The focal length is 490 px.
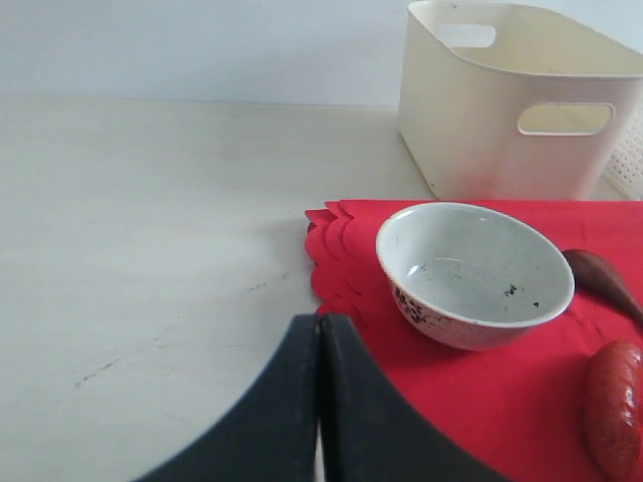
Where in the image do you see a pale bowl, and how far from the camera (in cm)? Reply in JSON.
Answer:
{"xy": [472, 272], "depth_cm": 37.2}

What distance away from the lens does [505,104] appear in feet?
1.266

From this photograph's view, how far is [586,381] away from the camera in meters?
0.294

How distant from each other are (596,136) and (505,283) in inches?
6.44

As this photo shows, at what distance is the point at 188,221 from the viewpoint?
0.443 meters

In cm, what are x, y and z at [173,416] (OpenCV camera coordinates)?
(-8.5, 11.5, 29.0)

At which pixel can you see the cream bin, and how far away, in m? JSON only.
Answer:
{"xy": [512, 111], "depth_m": 0.389}

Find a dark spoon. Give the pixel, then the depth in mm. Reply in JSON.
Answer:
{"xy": [603, 282], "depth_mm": 371}

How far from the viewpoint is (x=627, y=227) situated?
439 millimetres

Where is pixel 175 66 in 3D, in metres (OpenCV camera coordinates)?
(-0.186, -0.196, 0.641)

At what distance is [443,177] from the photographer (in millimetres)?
467

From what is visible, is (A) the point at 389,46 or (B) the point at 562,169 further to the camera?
(A) the point at 389,46

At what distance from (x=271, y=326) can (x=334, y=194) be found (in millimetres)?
182

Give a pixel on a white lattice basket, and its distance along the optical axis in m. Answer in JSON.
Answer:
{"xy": [632, 162], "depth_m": 0.520}

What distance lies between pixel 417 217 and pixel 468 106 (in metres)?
0.114

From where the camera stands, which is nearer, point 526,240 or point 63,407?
point 63,407

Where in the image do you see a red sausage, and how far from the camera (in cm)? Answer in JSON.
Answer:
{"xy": [615, 407], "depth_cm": 26.8}

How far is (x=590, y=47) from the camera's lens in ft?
1.597

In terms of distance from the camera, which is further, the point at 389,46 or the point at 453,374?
the point at 389,46

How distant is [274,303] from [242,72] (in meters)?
0.386

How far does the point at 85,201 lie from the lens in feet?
1.521

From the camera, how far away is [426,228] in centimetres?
36.8
